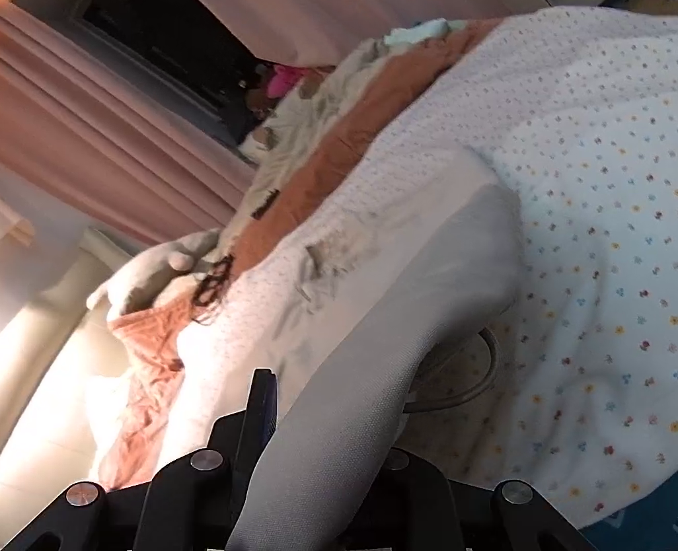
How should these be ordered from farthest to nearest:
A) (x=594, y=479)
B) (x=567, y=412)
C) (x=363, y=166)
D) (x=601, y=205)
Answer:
(x=363, y=166), (x=601, y=205), (x=567, y=412), (x=594, y=479)

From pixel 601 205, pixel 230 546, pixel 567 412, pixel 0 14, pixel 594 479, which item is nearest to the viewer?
pixel 230 546

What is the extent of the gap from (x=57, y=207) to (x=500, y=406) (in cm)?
241.9

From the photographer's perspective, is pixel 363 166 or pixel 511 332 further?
pixel 363 166

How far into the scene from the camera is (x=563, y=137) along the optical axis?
39.6 cm

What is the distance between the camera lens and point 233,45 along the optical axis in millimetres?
1917

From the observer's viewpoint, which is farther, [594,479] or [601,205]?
[601,205]

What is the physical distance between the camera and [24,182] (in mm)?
1804

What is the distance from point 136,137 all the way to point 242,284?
1.107 m

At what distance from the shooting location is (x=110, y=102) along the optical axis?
5.050 feet

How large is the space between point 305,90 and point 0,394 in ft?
5.855

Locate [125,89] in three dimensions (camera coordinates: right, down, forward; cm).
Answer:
(-94.5, -85.8, 153.6)

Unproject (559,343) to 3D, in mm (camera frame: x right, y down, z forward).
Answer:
(174, 52, 285)

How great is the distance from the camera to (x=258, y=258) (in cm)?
108.8

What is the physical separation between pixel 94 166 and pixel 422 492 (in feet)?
7.023

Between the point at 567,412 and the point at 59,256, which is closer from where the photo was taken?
the point at 567,412

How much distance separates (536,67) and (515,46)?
5.83 inches

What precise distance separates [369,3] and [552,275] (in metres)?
1.572

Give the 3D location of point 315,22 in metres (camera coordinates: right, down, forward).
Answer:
(-0.070, -1.033, 1.444)

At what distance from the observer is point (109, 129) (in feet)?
5.267

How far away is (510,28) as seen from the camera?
0.708 m

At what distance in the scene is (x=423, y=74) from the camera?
86.3 cm

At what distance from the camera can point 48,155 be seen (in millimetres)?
1662
